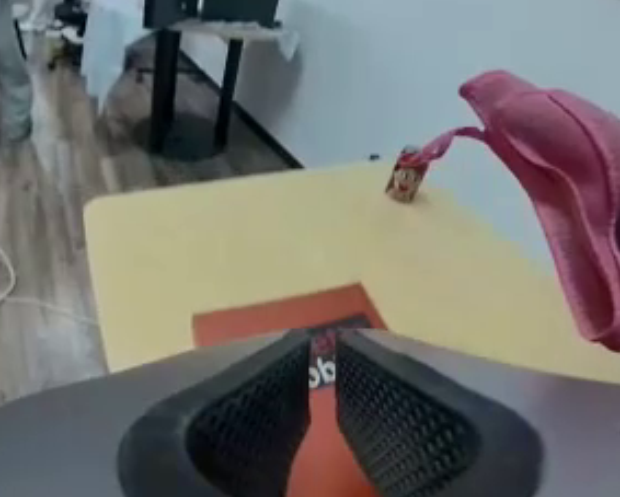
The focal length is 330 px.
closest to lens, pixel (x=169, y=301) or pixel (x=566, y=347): pixel (x=169, y=301)
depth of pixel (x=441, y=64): 1041 millimetres
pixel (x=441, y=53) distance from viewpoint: 1025 millimetres
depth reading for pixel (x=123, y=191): 1414 millimetres
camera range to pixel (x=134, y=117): 1837 millimetres
